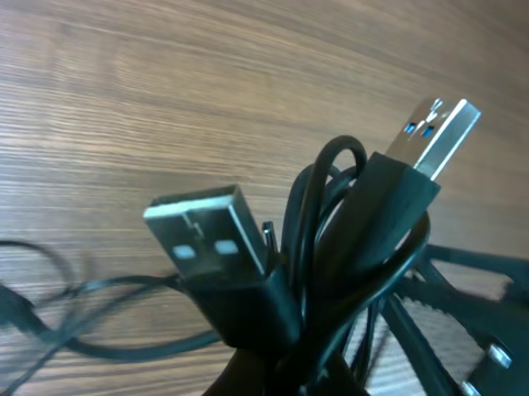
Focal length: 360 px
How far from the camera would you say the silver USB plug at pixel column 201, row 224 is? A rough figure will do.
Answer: 0.06 meters
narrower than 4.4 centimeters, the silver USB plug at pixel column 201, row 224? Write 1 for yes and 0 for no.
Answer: 1
